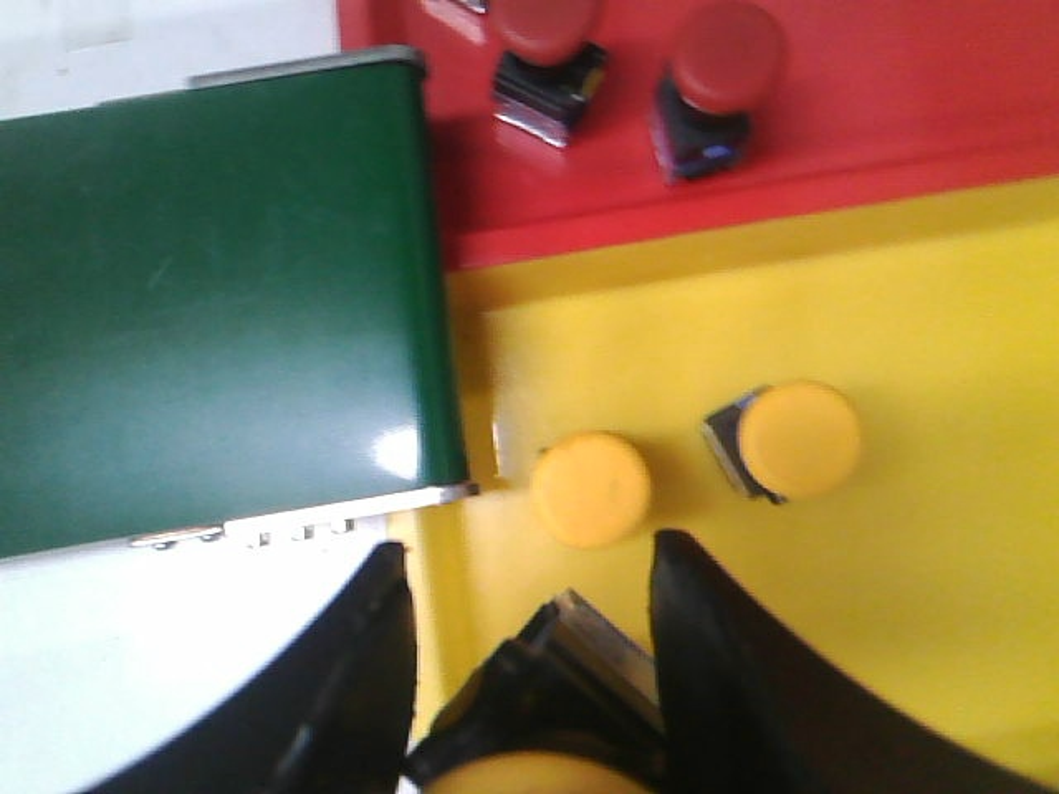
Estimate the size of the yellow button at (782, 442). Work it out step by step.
Physical size ≈ 3.8 cm
Edges: (739, 451), (860, 427)
Size in pixels = √((860 − 739)² + (451 − 427)²) = 123 px
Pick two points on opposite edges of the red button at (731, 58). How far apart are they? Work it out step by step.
Physical size ≈ 3.6 cm
Edges: (676, 40), (780, 75)
Size in pixels = √((780 − 676)² + (75 − 40)²) = 110 px
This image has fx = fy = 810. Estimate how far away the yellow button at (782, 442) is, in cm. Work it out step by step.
Depth = focal length × physical size / size in pixels = 810 × 3.8 / 123 = 25.0 cm
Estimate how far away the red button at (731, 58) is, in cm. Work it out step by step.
Depth = focal length × physical size / size in pixels = 810 × 3.6 / 110 = 26.5 cm
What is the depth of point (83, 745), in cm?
32.9
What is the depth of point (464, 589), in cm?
32.5
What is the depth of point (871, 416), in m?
0.33
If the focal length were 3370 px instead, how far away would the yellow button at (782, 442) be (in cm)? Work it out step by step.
Depth = focal length × physical size / size in pixels = 3370 × 3.8 / 123 = 104.1 cm
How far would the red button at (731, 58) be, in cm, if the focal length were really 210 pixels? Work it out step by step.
Depth = focal length × physical size / size in pixels = 210 × 3.6 / 110 = 6.9 cm
